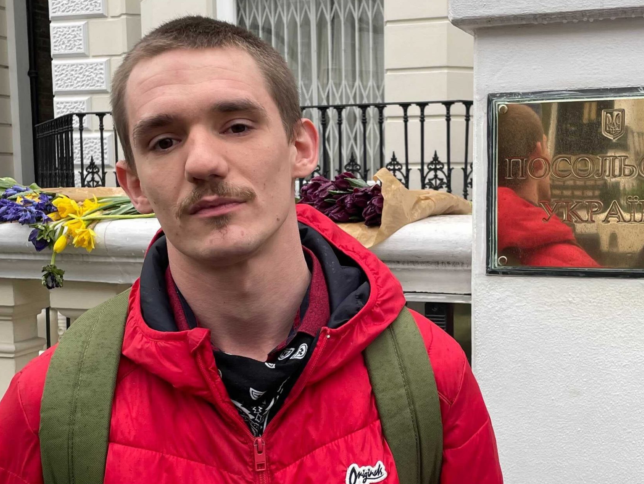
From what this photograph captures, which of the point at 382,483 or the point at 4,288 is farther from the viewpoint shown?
the point at 4,288

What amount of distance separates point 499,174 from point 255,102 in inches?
36.5

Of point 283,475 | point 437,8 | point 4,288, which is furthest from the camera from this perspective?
point 437,8

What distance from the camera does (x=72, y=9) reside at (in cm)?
1034

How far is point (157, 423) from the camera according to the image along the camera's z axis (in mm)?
1466

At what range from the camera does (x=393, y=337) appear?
1552 mm

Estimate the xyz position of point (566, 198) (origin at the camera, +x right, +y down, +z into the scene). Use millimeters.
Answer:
(613, -110, 2133)

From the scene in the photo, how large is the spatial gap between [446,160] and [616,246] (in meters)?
6.09

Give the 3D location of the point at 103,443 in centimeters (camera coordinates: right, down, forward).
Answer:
(-37, 34, 146)

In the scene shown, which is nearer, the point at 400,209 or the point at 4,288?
the point at 400,209

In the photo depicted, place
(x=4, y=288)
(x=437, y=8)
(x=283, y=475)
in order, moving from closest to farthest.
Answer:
1. (x=283, y=475)
2. (x=4, y=288)
3. (x=437, y=8)

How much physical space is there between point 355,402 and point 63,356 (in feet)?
1.67

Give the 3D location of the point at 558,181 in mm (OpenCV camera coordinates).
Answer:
(594, -152, 2139)

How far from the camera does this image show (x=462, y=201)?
2.97 metres

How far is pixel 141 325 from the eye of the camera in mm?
1484

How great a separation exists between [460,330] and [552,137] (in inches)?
28.3

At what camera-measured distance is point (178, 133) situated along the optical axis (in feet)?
4.77

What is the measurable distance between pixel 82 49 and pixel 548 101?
8.94 metres

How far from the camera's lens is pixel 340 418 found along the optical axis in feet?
4.84

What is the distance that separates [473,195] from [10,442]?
1.26 metres

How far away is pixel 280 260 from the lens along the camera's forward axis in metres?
1.52

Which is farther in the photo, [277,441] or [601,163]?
[601,163]

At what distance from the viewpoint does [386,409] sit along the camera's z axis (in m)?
1.50
